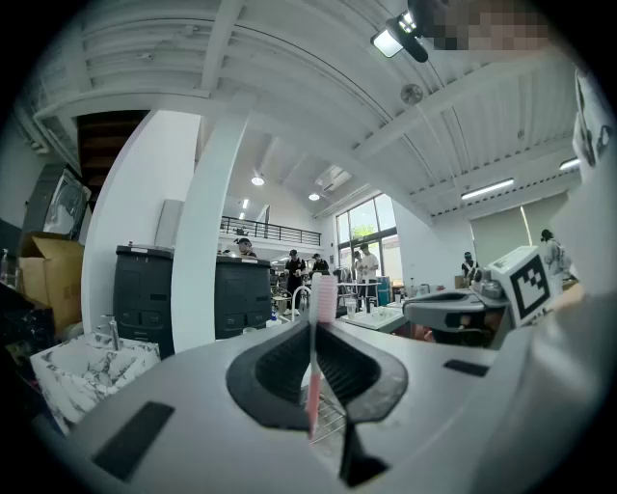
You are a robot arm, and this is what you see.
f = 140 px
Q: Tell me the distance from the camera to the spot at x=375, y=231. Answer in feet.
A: 18.2
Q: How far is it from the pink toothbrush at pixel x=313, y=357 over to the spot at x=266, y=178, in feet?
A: 22.6
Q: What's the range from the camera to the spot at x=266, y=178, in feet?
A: 19.5
